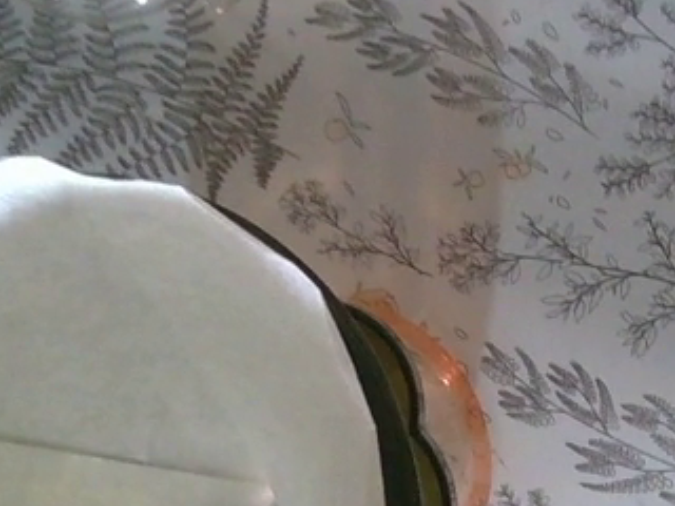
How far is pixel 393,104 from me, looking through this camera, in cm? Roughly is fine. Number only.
29
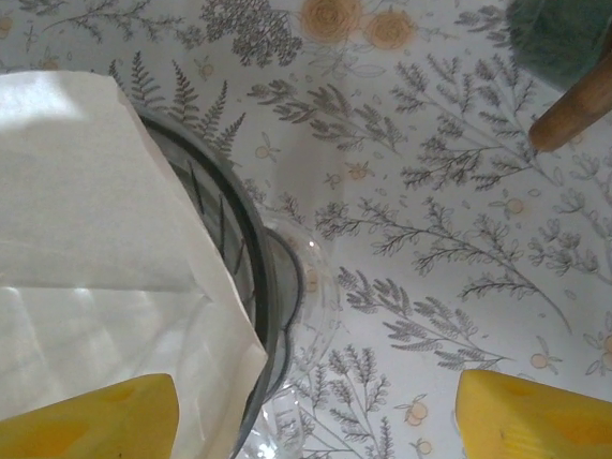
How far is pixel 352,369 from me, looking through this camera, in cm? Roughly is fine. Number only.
25
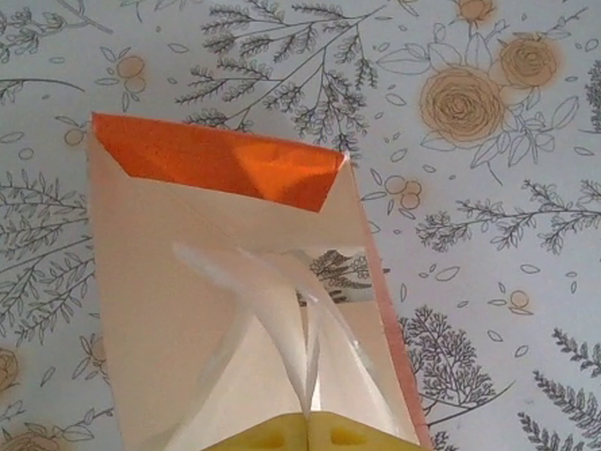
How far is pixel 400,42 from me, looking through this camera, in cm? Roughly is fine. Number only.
26
